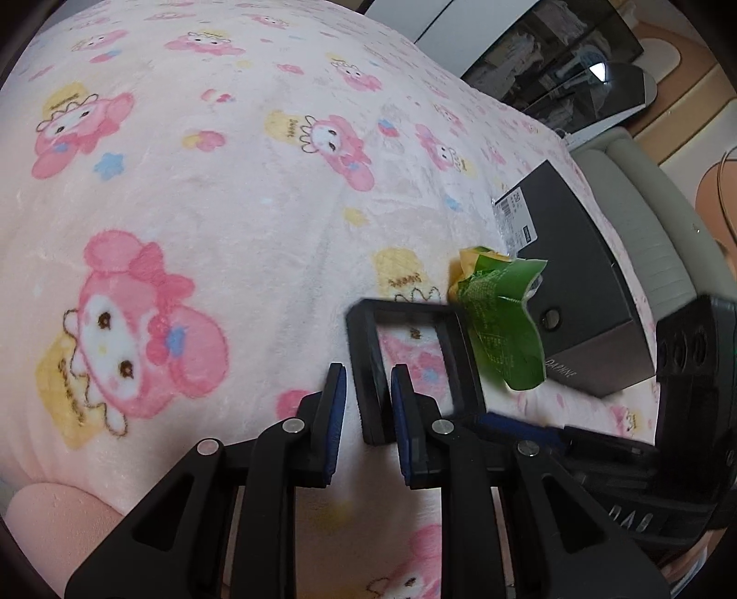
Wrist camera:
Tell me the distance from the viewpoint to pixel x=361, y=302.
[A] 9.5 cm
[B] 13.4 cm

[B] 13.4 cm

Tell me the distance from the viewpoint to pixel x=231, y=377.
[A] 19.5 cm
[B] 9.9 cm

[B] 9.9 cm

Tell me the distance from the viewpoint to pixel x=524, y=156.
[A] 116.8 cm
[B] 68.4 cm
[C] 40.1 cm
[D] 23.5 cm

[B] 68.4 cm

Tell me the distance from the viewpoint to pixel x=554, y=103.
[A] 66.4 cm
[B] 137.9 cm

[B] 137.9 cm

